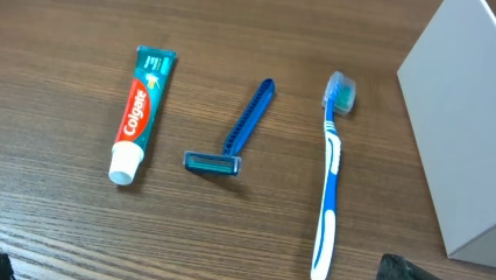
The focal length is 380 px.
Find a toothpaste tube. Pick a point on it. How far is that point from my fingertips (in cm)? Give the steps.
Where the fingertips would meet: pixel (193, 272), depth ≈ 9.5 cm
Toothpaste tube: pixel (155, 61), depth ≈ 32.1 cm
Forward = object depth - fingertip depth = 32.1 - 9.5 = 22.6 cm
Right of the fingertips ≈ -3.4 cm
Down from the fingertips ≈ -9.9 cm
Total distance = sqrt(forward^2 + right^2 + down^2) = sqrt(22.6^2 + (-3.4)^2 + (-9.9)^2) = 24.9 cm
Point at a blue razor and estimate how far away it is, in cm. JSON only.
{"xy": [222, 165], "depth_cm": 25.8}
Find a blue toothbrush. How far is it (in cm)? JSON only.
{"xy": [339, 97], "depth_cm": 31.4}
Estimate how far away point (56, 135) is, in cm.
27.5
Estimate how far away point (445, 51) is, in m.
0.282
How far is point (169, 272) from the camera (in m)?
0.219
